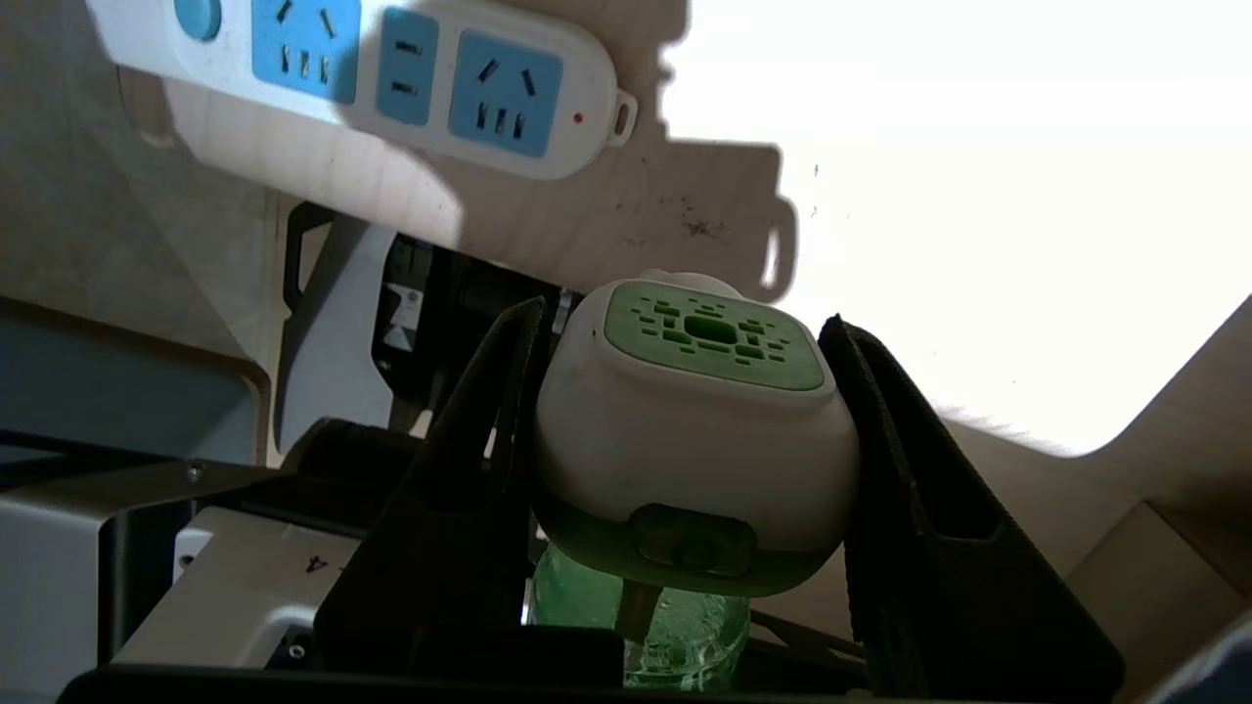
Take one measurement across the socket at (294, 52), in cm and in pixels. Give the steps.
Actual size ≈ 3.6 cm
Edge pixels: (252, 52), (357, 52)
Apparent size = 357 - 252 = 105 px
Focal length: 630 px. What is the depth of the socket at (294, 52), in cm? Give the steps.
Distance = focal length × actual size / apparent size = 630 × 3.6 / 105 = 21.6 cm
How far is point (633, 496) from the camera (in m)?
0.083
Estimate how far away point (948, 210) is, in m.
0.260
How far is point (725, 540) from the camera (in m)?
0.082
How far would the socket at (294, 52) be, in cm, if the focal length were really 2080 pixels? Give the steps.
Distance = focal length × actual size / apparent size = 2080 × 3.6 / 105 = 71.3 cm
